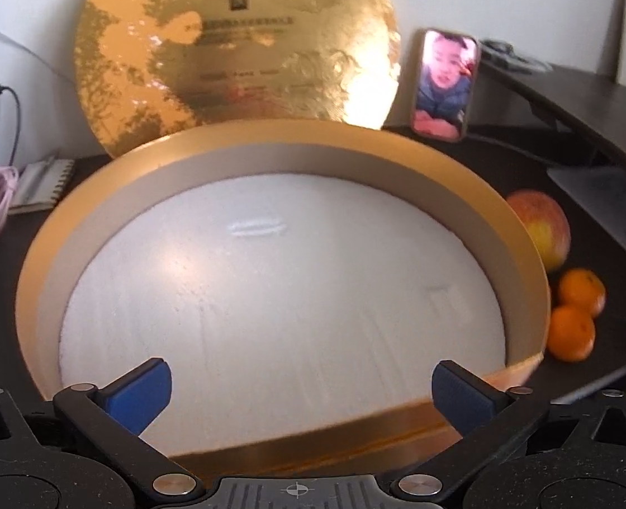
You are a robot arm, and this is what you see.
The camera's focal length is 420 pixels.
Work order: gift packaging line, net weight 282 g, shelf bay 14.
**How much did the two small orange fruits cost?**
The photo can't show that, so I can't tell what they cost.

**Estimate the distance that separates the large round gold cardboard box near 525,274 and point 141,350. No need to be exact. Reply in plain English.**
Between the large round gold cardboard box near 525,274 and point 141,350, the distance is 11 in.

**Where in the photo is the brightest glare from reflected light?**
The brightest glare is on the shiny gold disc at the back.

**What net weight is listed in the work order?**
282 g

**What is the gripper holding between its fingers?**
Nothing; its fingers are open and apart.

